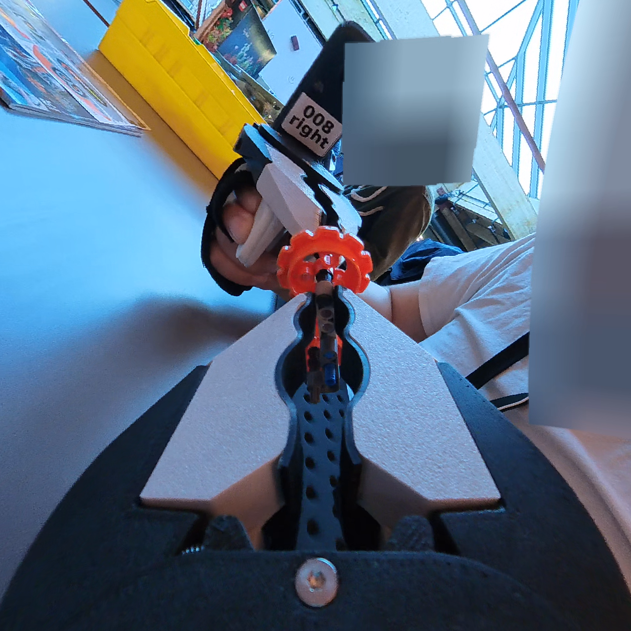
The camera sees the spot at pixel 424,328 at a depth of 18 in.
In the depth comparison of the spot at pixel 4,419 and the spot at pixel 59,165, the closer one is the spot at pixel 4,419.
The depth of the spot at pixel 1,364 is 6 in.
